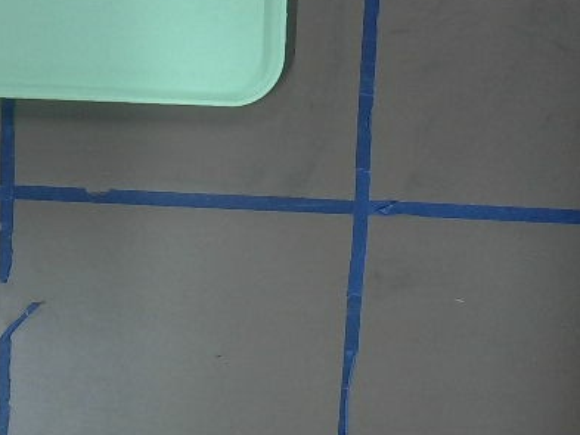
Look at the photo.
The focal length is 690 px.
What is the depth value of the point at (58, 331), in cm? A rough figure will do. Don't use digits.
Forty-seven centimetres.
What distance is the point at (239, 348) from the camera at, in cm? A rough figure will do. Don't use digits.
Forty-seven centimetres.
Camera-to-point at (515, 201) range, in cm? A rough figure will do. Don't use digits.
Forty-seven centimetres.
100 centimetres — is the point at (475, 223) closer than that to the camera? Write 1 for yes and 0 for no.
1
